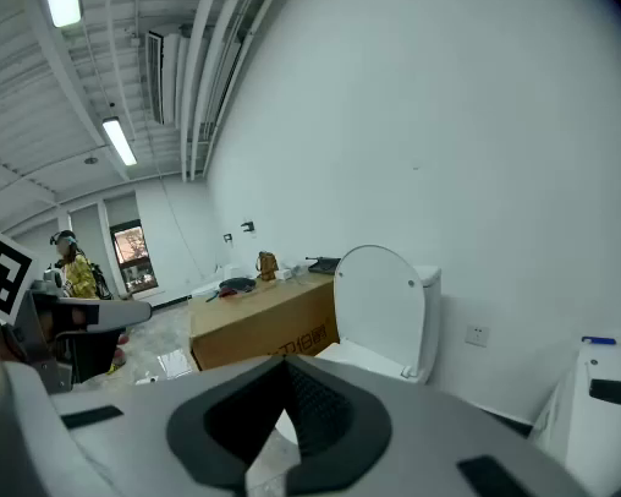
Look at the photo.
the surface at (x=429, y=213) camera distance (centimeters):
62
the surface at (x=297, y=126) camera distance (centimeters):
102
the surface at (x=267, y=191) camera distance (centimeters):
149
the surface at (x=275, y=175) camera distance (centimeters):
134
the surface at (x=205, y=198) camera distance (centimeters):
339
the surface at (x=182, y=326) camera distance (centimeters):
241
